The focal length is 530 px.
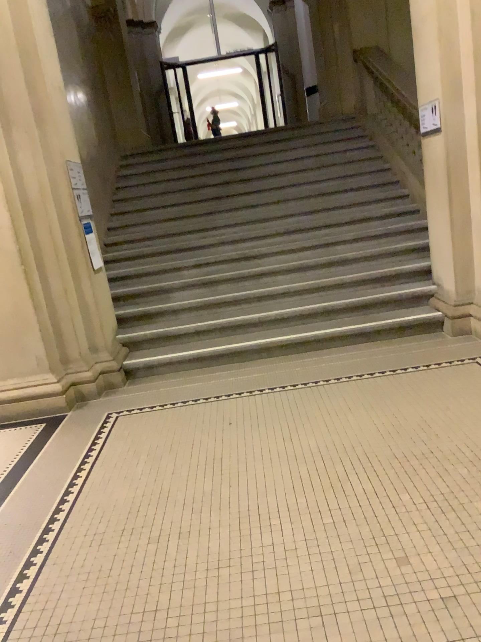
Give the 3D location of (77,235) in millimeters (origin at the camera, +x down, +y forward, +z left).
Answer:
(-618, 4219, 1279)

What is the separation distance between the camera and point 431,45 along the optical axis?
411cm

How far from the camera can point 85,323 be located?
169 inches

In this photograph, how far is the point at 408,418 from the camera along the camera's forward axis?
2.98 meters

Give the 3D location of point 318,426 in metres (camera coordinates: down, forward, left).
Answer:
(0.65, 3.09, -0.46)

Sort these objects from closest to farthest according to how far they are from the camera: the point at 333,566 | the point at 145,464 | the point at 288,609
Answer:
the point at 288,609, the point at 333,566, the point at 145,464

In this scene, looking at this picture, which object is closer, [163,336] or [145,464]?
[145,464]

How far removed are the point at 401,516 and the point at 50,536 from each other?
1.54 m

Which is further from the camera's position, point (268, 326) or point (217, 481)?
point (268, 326)

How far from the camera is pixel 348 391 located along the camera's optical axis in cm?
355

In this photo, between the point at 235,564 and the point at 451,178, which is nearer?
the point at 235,564

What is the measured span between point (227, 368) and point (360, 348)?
1083 millimetres

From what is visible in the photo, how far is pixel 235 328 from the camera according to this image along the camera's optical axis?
187 inches

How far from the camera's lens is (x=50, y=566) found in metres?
2.21

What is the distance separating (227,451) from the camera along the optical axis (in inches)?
116

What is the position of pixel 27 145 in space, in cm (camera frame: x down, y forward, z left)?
(-122, 387, 154)

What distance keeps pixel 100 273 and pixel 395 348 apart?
8.25 ft

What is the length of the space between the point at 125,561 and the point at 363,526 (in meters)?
0.97

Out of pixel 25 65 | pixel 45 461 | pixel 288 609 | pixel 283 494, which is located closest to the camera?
pixel 288 609

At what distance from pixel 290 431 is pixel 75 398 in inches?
73.7

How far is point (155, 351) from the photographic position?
4582 millimetres

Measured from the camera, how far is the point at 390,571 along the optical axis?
6.19ft

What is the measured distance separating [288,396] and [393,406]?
724 millimetres
